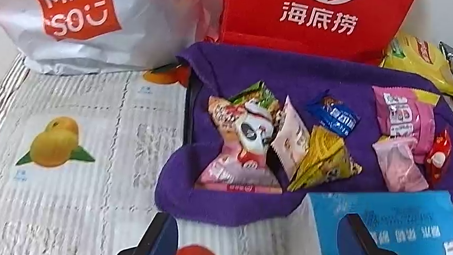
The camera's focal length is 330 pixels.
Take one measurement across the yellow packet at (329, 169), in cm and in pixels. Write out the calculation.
Real span: about 4.9 cm
Edge pixels: (303, 158), (349, 177)
Span in the image = sqrt((349 - 303)^2 + (177 - 158)^2) = 50 px
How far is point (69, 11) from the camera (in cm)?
28.3
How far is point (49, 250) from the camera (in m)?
0.222
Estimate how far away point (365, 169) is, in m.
0.345
